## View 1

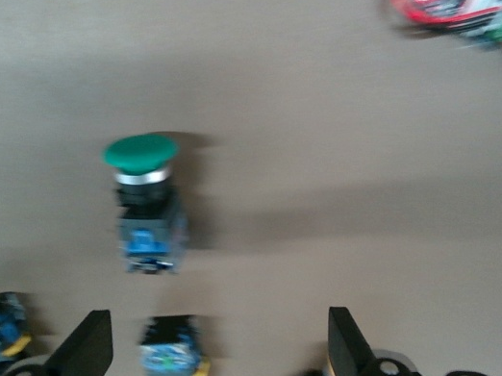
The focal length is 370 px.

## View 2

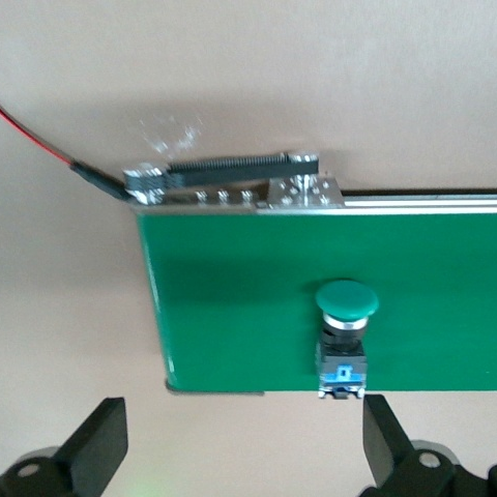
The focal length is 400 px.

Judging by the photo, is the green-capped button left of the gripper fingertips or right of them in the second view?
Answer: right
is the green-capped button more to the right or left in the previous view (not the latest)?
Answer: left
